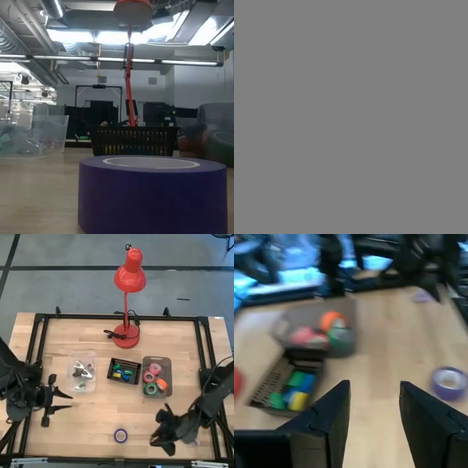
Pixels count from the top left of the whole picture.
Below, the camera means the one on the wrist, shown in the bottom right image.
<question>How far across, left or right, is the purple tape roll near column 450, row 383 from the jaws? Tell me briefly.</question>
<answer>Something like 16.8 cm to the right.</answer>
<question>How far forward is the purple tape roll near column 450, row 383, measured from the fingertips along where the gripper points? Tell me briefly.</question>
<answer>25.3 cm along the approach axis.</answer>
